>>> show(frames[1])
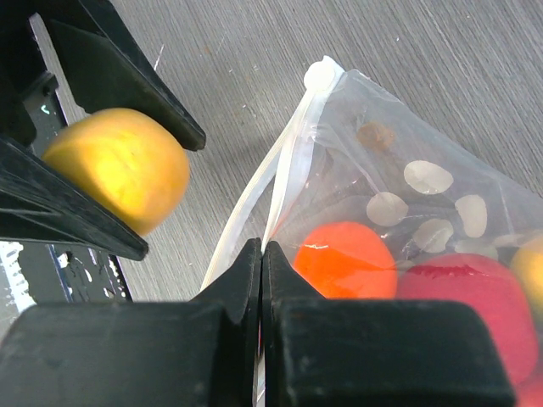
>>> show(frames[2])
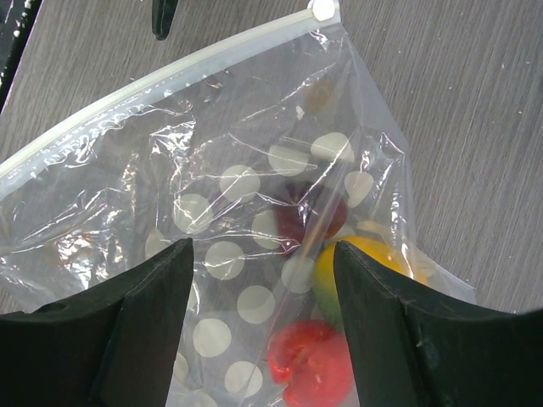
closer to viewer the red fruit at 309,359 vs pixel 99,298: pixel 99,298
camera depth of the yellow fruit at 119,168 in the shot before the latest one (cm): 13.6
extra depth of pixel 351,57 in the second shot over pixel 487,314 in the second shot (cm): 18.8
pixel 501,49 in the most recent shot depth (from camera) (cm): 27.9
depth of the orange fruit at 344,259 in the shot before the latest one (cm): 22.4
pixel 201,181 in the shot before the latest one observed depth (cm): 29.5
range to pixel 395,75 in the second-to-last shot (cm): 25.5
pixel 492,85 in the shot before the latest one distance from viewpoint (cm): 23.8
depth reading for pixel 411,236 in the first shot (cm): 24.7
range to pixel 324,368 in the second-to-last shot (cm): 3.1
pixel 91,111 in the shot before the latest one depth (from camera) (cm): 18.6
